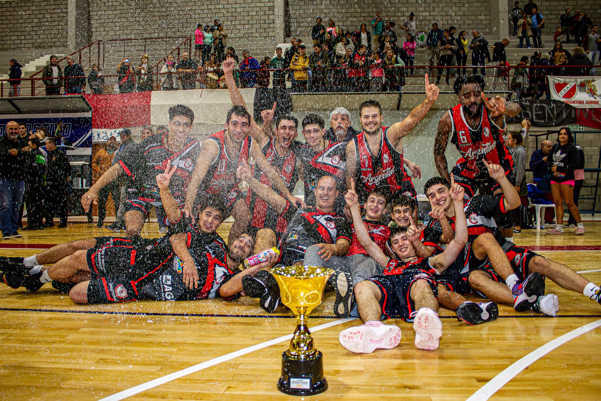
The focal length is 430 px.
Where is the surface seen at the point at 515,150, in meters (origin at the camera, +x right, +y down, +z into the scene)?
(3.67, -0.85, 7.30)

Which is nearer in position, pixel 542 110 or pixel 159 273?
pixel 159 273

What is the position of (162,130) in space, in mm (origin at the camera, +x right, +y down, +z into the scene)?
(-1637, -825, 5066)

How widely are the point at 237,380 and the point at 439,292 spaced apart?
1.60 m

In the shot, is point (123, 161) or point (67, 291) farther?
point (123, 161)

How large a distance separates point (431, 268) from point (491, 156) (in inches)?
56.3

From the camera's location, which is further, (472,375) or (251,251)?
(251,251)

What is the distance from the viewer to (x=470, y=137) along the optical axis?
3.88 metres

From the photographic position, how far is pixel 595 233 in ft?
23.4

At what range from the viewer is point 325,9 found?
631 inches

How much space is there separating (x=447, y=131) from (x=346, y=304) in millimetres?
2133

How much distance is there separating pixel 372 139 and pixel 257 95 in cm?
767

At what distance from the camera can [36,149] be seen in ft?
25.5

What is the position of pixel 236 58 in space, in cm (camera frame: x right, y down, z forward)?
(-196, -438, 1321)

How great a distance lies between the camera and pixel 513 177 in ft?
24.5

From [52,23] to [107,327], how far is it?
60.2 feet

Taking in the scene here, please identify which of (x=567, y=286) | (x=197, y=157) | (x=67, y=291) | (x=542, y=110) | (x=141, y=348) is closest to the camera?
(x=141, y=348)

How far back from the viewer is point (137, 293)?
130 inches

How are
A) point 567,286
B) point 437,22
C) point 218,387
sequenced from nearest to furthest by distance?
point 218,387 → point 567,286 → point 437,22

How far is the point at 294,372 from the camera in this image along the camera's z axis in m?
1.80

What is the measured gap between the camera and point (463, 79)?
3.84m

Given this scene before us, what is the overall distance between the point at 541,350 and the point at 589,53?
13318 mm

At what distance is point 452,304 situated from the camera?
291 centimetres
